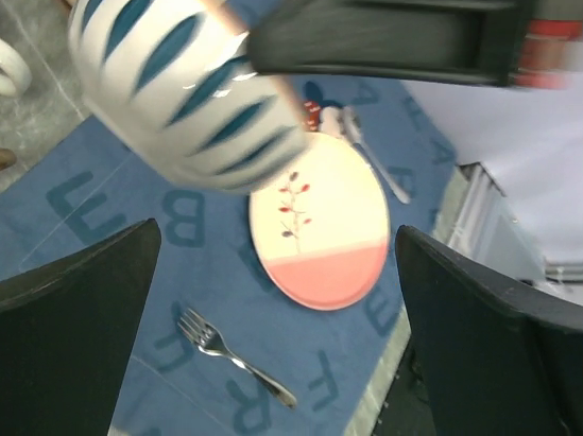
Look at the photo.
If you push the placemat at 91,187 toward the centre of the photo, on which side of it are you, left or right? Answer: left
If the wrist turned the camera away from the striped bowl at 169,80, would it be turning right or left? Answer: right
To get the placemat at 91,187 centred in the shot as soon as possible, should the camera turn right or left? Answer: left
